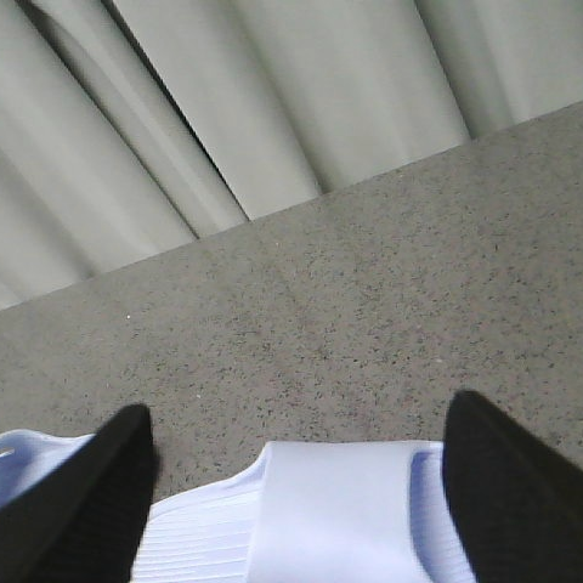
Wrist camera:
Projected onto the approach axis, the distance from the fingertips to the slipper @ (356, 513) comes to 5.0 inches.
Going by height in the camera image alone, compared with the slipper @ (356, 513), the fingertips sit higher.
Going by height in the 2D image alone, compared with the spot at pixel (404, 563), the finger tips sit higher.
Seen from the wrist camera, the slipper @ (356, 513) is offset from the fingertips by 1.1 inches right.
